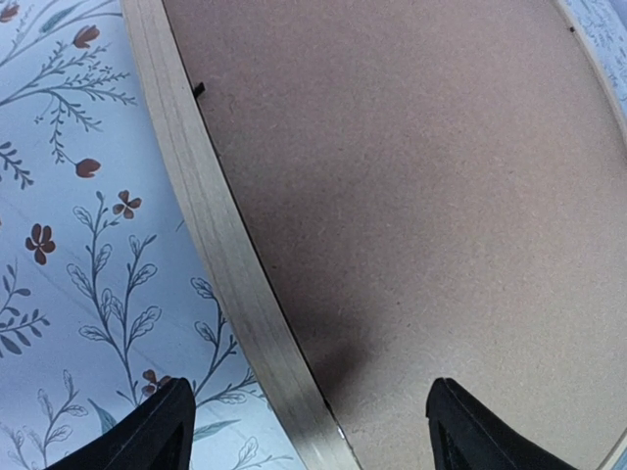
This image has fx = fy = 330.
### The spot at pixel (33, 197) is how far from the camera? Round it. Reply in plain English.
Its depth is about 11cm.

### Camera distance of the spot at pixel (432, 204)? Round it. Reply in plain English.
The depth is 13cm.

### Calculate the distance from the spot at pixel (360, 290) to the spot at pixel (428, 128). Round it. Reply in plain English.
Approximately 8cm.

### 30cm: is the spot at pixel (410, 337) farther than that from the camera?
No.

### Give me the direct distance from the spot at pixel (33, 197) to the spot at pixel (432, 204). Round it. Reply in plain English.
About 17cm apart.

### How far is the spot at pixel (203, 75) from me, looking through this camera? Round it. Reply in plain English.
Roughly 12cm from the viewpoint.

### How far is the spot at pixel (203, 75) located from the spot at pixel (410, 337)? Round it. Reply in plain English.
About 13cm apart.

